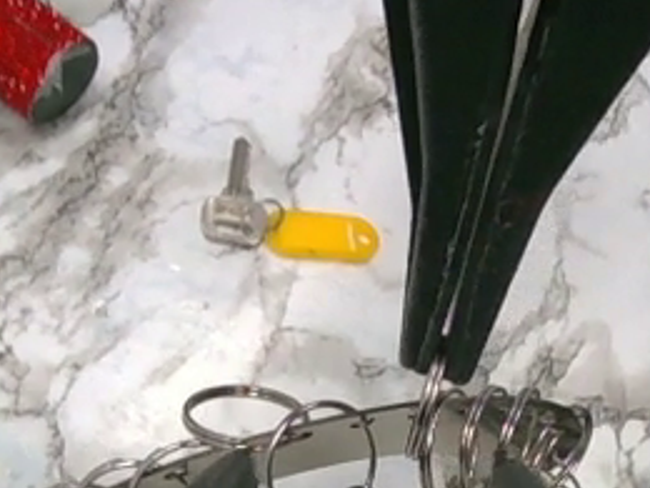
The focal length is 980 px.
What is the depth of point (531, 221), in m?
0.148
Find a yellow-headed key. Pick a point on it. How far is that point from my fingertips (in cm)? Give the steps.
Where the fingertips would meet: at (372, 483), depth ≈ 14.9 cm
Yellow-headed key: at (303, 233), depth ≈ 39.7 cm
Forward = object depth - fingertip depth = 39.7 - 14.9 = 24.8 cm
Right of the fingertips ≈ -3.8 cm
Down from the fingertips ≈ -7.0 cm
Straight-line distance = √(forward² + right² + down²) = √(24.8² + (-3.8)² + (-7.0)²) = 26.0 cm
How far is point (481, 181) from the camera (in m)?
0.144
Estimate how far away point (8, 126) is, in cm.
37.3
